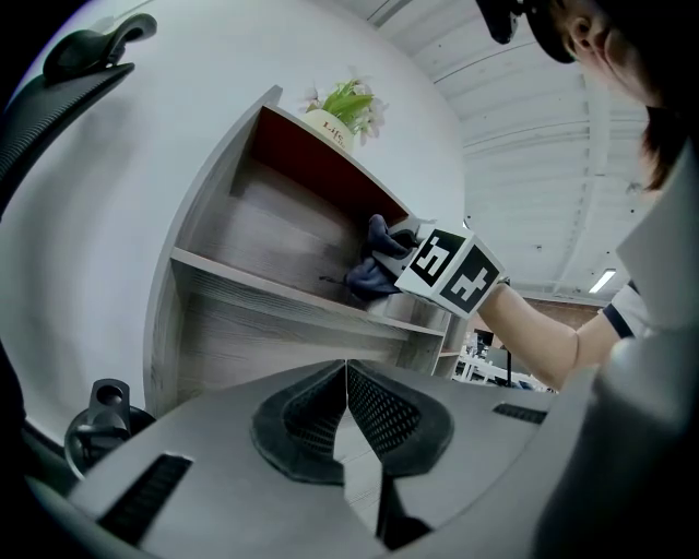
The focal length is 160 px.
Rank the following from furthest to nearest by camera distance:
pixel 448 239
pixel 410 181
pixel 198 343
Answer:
pixel 410 181, pixel 198 343, pixel 448 239

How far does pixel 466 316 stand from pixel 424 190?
0.572 metres

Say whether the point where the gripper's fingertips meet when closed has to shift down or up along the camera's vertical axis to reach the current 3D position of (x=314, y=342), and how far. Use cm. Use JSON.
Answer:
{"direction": "down", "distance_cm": 8.6}

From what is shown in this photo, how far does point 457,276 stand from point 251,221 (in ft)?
1.043

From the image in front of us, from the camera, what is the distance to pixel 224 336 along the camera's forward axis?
9.84 inches

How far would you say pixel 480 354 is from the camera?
2.288 meters

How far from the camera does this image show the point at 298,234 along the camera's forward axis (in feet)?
1.048

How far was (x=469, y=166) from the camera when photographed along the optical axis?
4.511ft

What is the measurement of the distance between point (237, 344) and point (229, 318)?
0.054 meters

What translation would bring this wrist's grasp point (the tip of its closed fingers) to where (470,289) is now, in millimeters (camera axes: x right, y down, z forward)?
(104, -45, 19)

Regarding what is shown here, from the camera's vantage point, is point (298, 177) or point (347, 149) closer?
point (347, 149)

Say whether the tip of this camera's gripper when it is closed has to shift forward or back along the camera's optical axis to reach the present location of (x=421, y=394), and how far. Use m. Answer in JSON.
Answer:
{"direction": "back", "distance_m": 0.049}

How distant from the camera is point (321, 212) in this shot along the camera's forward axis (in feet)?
1.121

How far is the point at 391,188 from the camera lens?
44.1cm

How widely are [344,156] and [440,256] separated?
197 millimetres

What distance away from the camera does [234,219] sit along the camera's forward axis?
0.813ft

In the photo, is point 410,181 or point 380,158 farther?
point 410,181

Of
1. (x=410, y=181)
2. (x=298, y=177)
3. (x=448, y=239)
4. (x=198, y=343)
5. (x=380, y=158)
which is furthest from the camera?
(x=410, y=181)

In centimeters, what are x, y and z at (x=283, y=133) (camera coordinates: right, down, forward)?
(-9.2, -21.4, 18.4)

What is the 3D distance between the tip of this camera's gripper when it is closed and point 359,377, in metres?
0.020

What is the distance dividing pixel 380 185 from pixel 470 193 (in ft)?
7.721

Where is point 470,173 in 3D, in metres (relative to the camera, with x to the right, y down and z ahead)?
(1.431, -1.244, 1.444)

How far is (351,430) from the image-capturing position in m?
0.374

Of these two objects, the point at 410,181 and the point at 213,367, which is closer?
the point at 213,367

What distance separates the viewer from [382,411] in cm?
7.0

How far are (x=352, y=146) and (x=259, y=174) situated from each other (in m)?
0.180

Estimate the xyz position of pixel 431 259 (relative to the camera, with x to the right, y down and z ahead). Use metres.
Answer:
(0.082, -0.020, 0.147)
